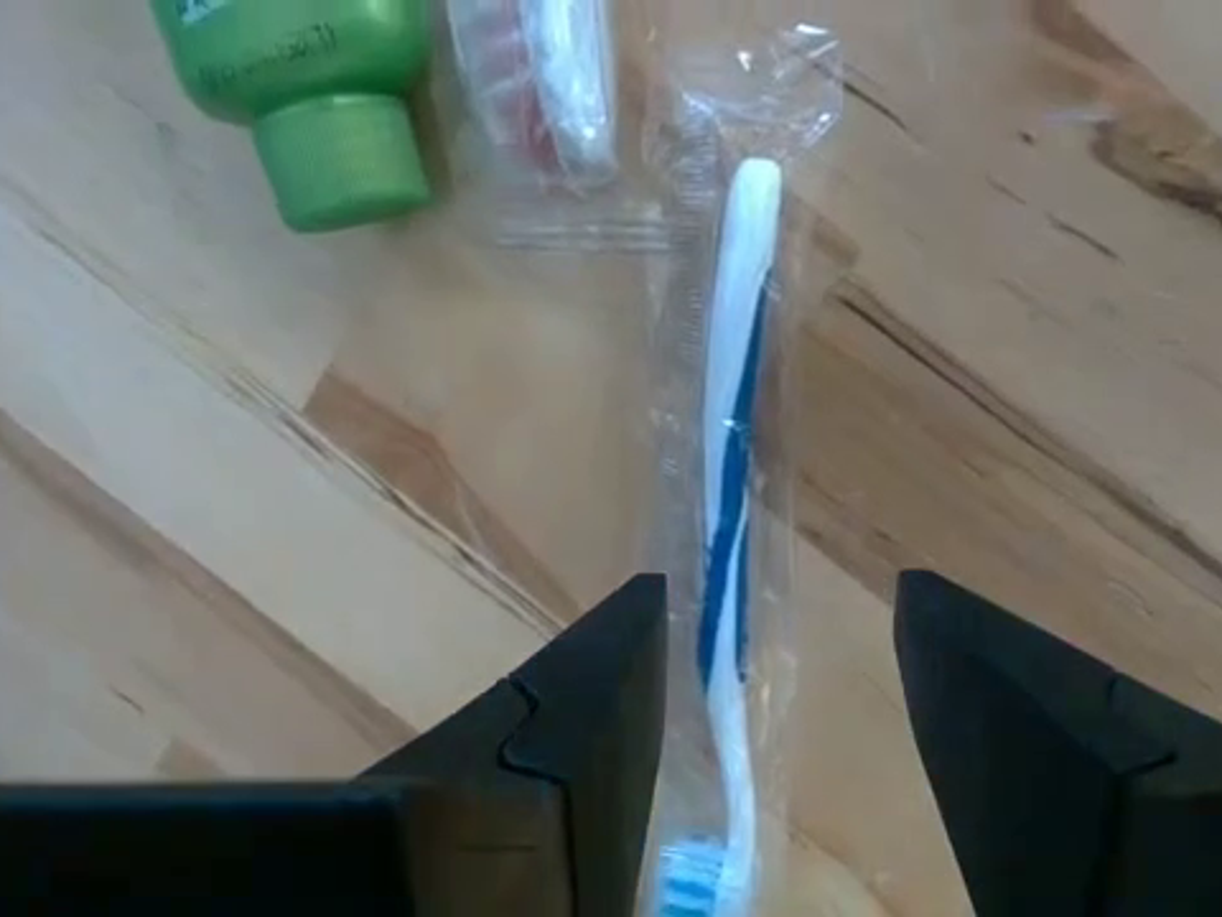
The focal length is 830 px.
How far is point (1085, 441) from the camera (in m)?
0.131
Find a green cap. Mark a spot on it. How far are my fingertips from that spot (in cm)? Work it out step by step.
Where the fingertips would meet: at (797, 600), depth ≈ 10.9 cm
Green cap: at (334, 141), depth ≈ 11.6 cm
Ahead = object depth − fingertip depth = 11.6 − 10.9 = 0.7 cm
Right of the fingertips ≈ -6.5 cm
Down from the fingertips ≈ -6.4 cm
Straight-line distance = √(ahead² + right² + down²) = √(0.7² + (-6.5)² + (-6.4)²) = 9.1 cm
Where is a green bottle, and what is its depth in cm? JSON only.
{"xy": [301, 67], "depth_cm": 11.2}
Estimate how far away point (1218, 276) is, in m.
0.121
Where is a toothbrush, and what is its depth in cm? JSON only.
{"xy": [709, 869], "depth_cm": 15.7}
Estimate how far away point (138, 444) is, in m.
0.165
